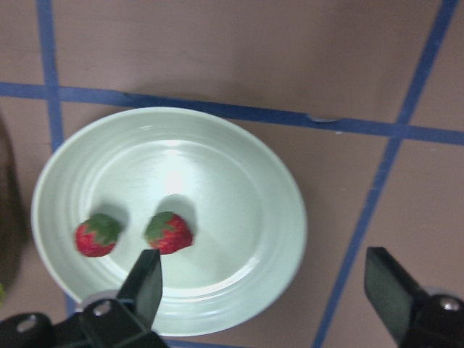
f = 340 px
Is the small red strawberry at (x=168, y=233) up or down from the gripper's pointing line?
down

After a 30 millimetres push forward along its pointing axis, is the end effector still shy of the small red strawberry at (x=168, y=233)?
yes

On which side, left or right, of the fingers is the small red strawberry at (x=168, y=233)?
left

